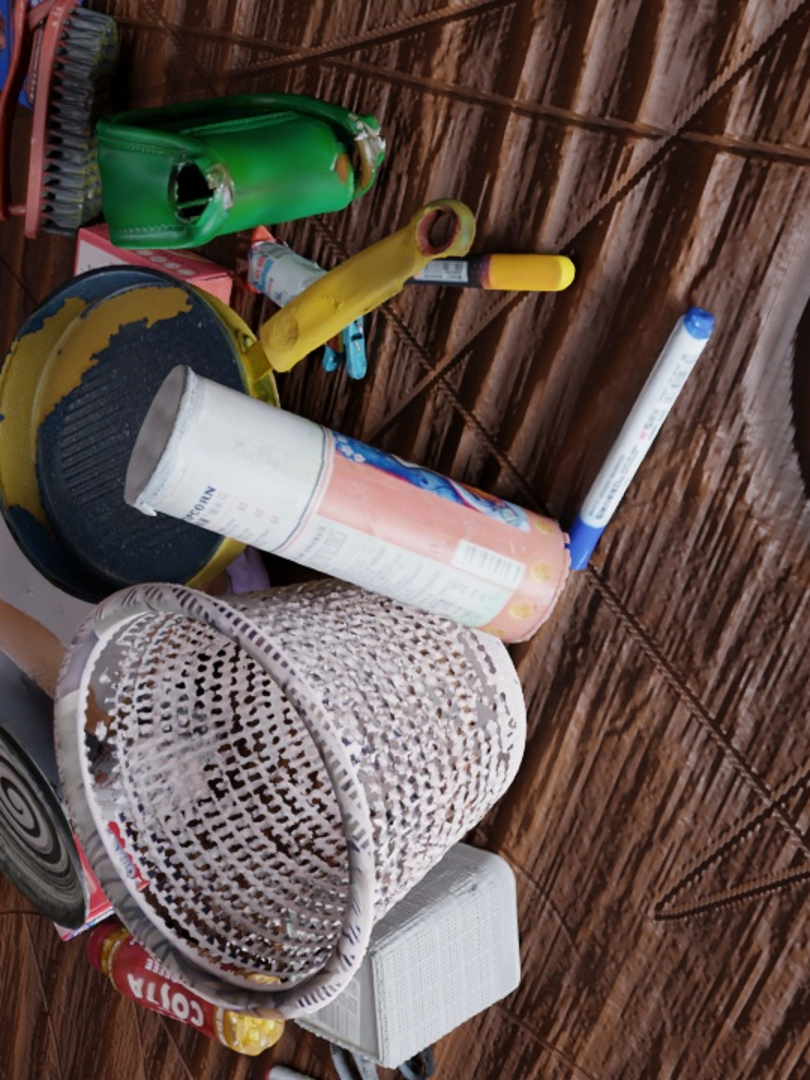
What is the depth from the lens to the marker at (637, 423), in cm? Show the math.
Edges: (706, 310), (570, 566)
Actual size across the line of sight ≈ 14.0 cm
Apparent size = sqrt((706 - 570)^2 + (566 - 310)^2) = 290 px
Focal length ≈ 1380 px
Distance = focal length * actual size / apparent size = 1380 * 14.0 / 290 = 66.6 cm
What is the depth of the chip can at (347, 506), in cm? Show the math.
Edges: (139, 430), (555, 604)
Actual size across the line of sight ≈ 22.2 cm
Apparent size = sqrt((555 - 139)^2 + (604 - 430)^2) = 451 px
Distance = focal length * actual size / apparent size = 1380 * 22.2 / 451 = 67.9 cm
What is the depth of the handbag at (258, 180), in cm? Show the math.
Edges: (99, 189), (385, 144)
Actual size across the line of sight ≈ 15.3 cm
Apparent size = sqrt((385 - 99)^2 + (189 - 144)^2) = 290 px
Distance = focal length * actual size / apparent size = 1380 * 15.3 / 290 = 72.8 cm
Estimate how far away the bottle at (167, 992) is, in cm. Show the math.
Edges: (87, 939), (269, 1048)
Actual size across the line of sight ≈ 15.6 cm
Apparent size = sqrt((269 - 87)^2 + (1048 - 939)^2) = 212 px
Distance = focal length * actual size / apparent size = 1380 * 15.6 / 212 = 101.5 cm
